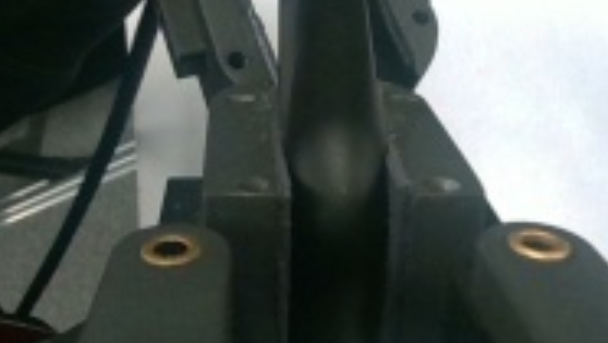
Prompt: Tell me the distance from the viewpoint to the surface at (x=243, y=210).
Response: 7.9 cm

Prompt: I'd like the distance from the camera to the surface at (x=580, y=96).
Response: 31.3 cm

Prompt: Please tell me the depth of the surface at (x=384, y=259) as seen from the camera.
Response: 8.5 cm

Prompt: how much behind the surface at (x=348, y=24) is the surface at (x=17, y=230)
Response: 132.3 cm

Prompt: Please tell me the depth of the surface at (x=210, y=213) as seen from the camera.
Response: 7.9 cm

Prompt: I'd like to know the distance between the surface at (x=321, y=341) and the surface at (x=384, y=259).
Response: 1.3 cm

Prompt: How far is the surface at (x=321, y=341) from me, looking through this camera?
Response: 8.9 cm

